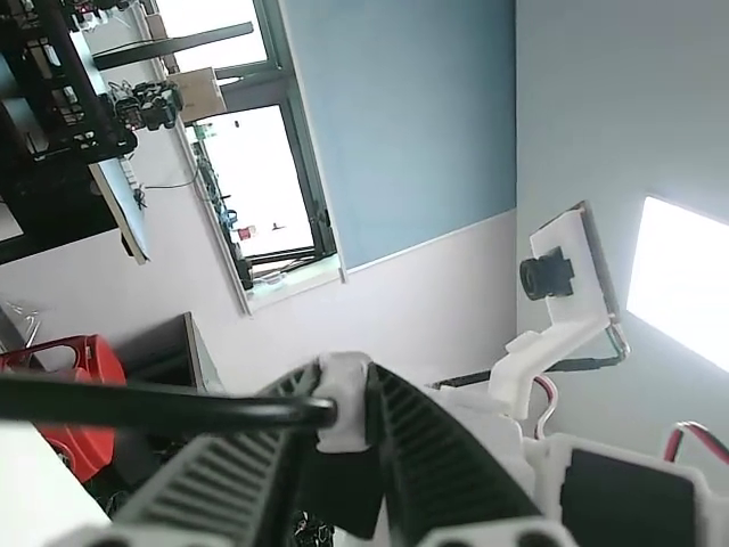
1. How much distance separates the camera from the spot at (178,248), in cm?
204.9cm from the camera.
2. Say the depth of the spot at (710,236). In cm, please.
The camera is 147.1cm from the spot at (710,236).
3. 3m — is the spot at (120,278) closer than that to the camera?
yes
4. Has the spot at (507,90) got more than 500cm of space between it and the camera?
no
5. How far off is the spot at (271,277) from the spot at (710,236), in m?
Close to 1.647m.
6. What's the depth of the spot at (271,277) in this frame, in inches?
91.3in or so.
